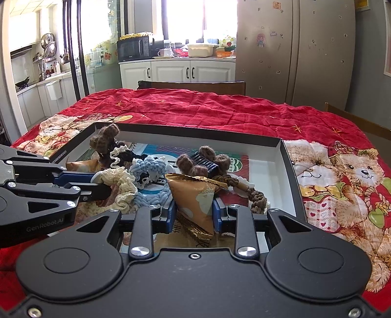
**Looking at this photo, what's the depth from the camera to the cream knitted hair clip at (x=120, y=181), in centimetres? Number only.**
17.1

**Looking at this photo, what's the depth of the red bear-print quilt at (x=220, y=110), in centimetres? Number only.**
42.0

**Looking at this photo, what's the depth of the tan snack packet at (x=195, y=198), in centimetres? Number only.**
12.2

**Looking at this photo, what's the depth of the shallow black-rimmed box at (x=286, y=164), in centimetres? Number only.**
20.1

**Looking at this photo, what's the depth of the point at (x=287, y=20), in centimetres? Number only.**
84.9

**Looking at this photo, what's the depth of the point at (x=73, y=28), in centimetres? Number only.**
114.9

